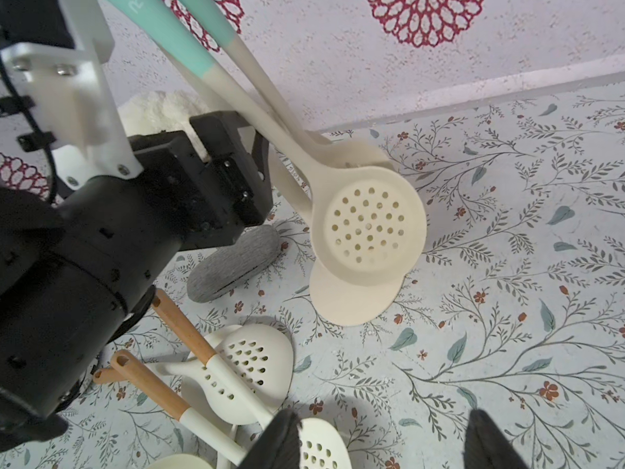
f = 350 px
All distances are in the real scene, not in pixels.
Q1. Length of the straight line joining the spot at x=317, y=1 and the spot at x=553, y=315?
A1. About 50.7 centimeters.

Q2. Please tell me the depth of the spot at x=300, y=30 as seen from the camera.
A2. Estimated at 56.6 centimeters.

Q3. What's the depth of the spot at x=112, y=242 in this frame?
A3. Maybe 19.1 centimeters.

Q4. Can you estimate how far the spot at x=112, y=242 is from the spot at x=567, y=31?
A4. I'd say 57.3 centimeters.

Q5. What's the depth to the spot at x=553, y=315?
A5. About 31.4 centimeters from the camera.

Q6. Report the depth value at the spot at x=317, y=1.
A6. 52.0 centimeters.

